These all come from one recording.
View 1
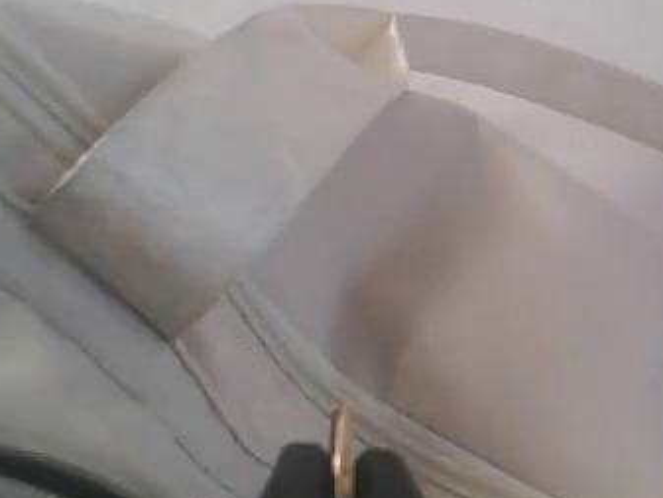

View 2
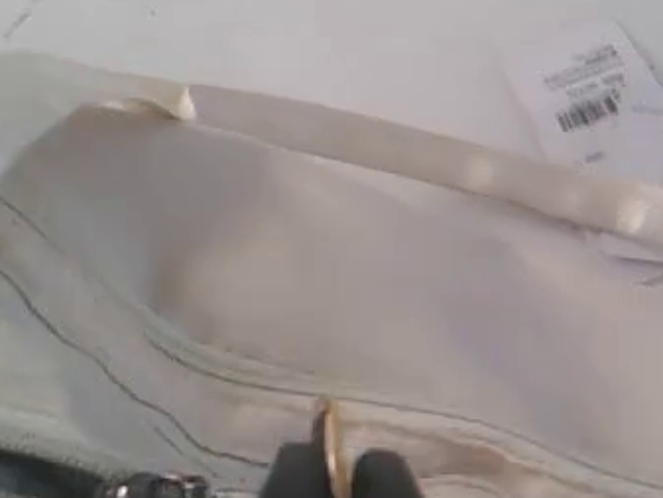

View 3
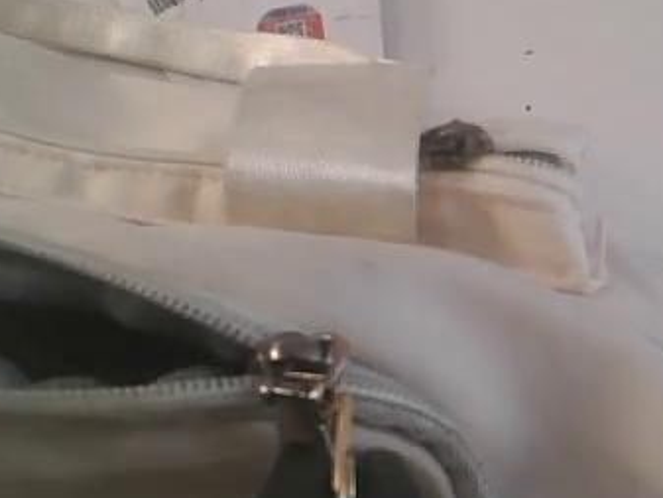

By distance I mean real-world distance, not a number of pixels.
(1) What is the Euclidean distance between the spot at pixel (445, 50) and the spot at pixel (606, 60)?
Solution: 2.3 inches.
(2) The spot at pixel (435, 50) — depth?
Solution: 14.0 inches.
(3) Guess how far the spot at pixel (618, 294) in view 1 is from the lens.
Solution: 12.1 inches.
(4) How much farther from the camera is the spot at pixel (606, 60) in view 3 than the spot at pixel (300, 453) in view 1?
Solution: 9.1 inches.
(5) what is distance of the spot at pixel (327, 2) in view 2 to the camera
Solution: 16.3 inches.
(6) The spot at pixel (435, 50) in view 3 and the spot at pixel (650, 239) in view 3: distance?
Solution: 4.0 inches.
